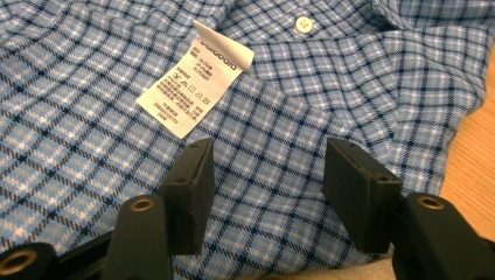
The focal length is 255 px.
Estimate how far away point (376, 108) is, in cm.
13.5
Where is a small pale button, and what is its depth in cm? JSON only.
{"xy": [303, 23], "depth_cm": 15.3}
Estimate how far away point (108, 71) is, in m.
0.123
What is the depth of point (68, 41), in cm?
12.8
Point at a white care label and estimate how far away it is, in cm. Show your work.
Position in the image: (194, 88)
Endpoints: (175, 64), (220, 98)
Size in the image = sqrt((220 - 175)^2 + (98 - 64)^2) = 56 px
True size: about 2.9 cm
Depth = focal length * true size / size in the image = 255 * 2.9 / 56 = 13.2 cm
